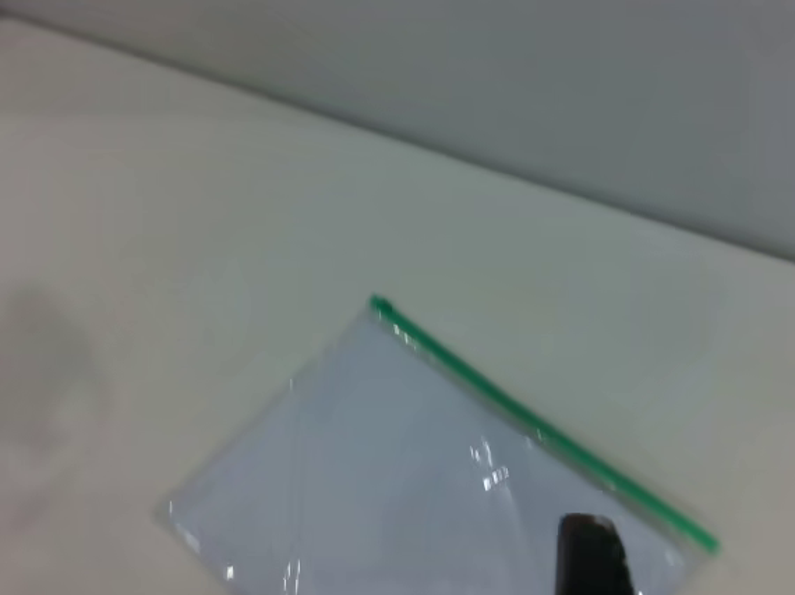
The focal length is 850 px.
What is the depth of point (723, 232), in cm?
67.8
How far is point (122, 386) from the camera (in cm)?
67.6
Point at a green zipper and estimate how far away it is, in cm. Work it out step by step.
Position in the image: (590, 466)
Endpoints: (369, 304), (715, 552)
Size in the image = sqrt((715 - 369)^2 + (552 - 304)^2) = 426 px
Real size: about 31.4 cm
Depth = focal length * real size / size in the image = 850 * 31.4 / 426 = 62.7 cm
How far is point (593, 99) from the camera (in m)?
0.616
